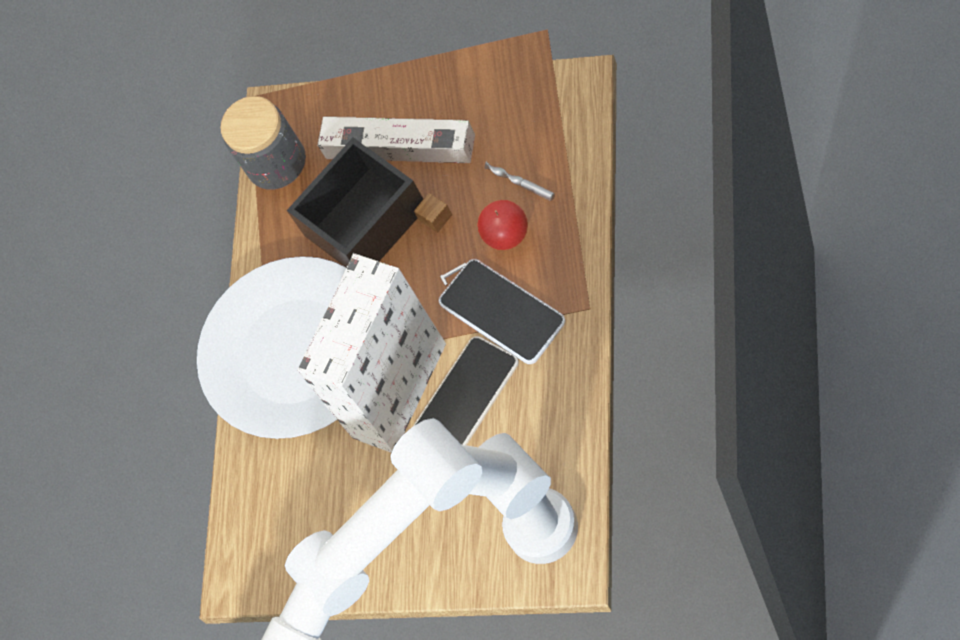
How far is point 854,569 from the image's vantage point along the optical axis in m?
3.062

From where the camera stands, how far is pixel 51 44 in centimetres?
378.4

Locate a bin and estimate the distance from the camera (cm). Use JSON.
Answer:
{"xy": [357, 205], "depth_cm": 273.0}

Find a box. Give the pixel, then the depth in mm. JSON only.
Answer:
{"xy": [372, 353], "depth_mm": 2427}

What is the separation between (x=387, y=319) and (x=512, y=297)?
23.7 centimetres

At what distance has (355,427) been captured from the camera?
8.328 ft

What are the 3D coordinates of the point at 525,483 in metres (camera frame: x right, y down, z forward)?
(0.050, 0.178, 2.281)

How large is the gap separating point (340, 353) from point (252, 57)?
1393 millimetres

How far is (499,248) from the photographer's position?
2630 mm

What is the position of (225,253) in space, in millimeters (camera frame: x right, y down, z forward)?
(-429, -112, 3524)

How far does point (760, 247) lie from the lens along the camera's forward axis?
7.771ft

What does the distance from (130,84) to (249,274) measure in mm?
1113

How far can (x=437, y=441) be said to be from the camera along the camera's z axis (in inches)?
85.17

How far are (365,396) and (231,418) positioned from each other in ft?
0.847

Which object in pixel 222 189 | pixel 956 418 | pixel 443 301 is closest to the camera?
pixel 443 301

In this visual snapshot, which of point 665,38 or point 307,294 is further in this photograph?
point 665,38

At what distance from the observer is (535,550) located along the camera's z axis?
2.453 meters

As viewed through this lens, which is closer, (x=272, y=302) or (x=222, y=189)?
(x=272, y=302)

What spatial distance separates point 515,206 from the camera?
2.624 meters
